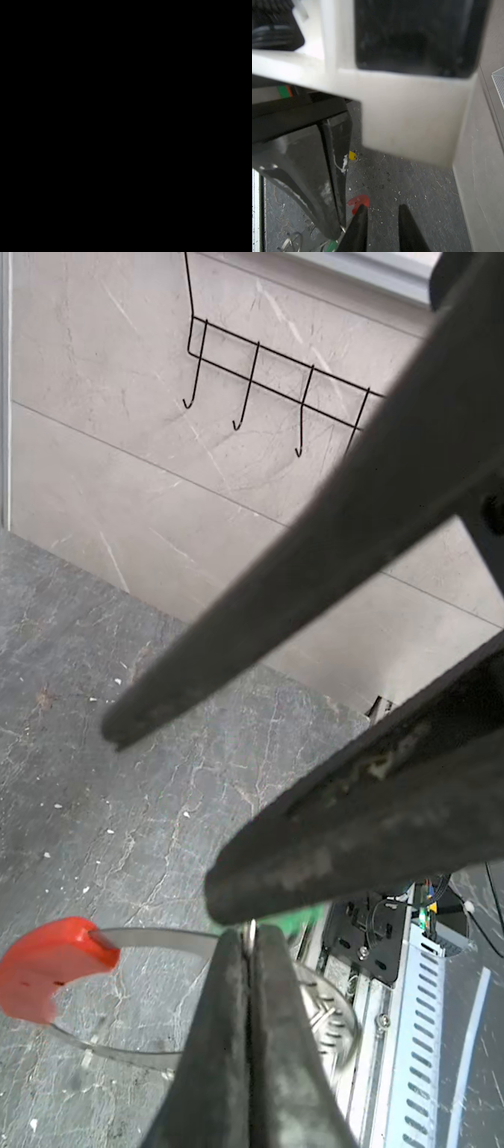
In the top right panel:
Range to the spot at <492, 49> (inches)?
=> Along the camera's viewing axis, the spot at <492, 49> is 23.5 inches out.
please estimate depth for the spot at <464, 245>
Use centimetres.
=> The depth of the spot at <464, 245> is 63.8 centimetres.
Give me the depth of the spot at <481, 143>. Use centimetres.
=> The spot at <481, 143> is at a depth of 63.8 centimetres.
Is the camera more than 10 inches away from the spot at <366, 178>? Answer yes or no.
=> Yes
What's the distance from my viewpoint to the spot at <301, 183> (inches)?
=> The distance from the camera to the spot at <301, 183> is 3.4 inches.
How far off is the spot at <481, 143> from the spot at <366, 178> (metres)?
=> The actual distance between the spot at <366, 178> and the spot at <481, 143> is close to 0.508 metres.
